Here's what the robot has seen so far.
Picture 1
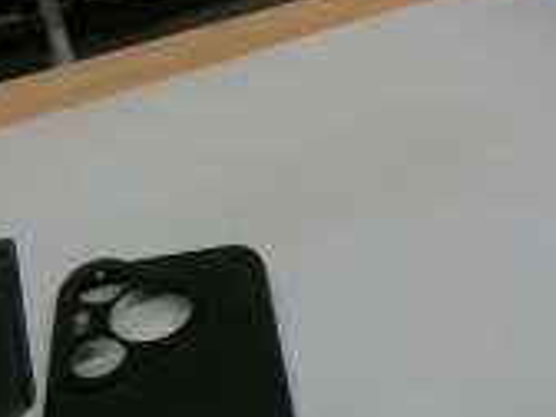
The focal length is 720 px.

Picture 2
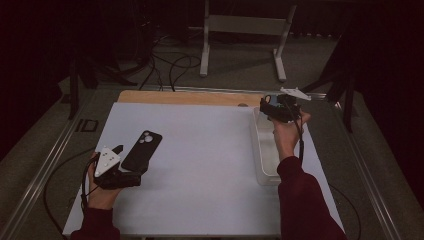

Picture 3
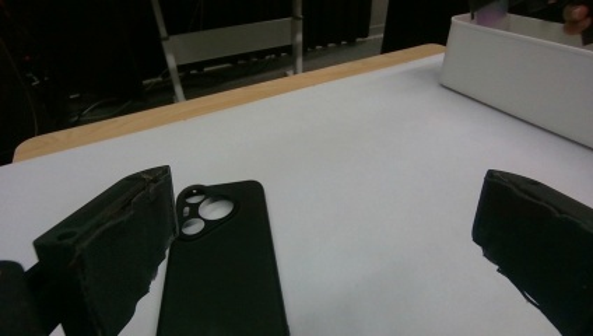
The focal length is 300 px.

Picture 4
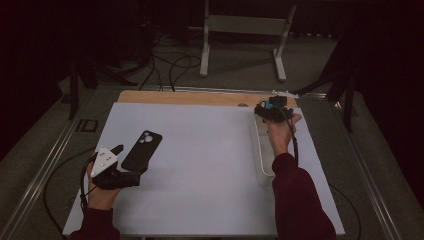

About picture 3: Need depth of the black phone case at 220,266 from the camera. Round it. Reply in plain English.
It's roughly 0.21 m from the lens.
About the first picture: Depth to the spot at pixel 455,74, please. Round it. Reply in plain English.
I'd estimate 0.40 m.
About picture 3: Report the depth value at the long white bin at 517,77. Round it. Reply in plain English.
0.37 m, roughly.
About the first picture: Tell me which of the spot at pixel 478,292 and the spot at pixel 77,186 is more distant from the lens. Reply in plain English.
The more distant is the spot at pixel 77,186.
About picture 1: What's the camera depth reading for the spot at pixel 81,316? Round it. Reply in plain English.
I'd estimate 0.26 m.
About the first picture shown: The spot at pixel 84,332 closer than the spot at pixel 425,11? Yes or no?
yes
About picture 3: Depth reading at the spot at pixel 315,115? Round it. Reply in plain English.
Roughly 0.40 m.
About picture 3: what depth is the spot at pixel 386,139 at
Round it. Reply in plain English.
0.35 m from the camera.
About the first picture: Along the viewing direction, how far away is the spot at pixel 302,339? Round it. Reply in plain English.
Somewhere near 0.25 m.
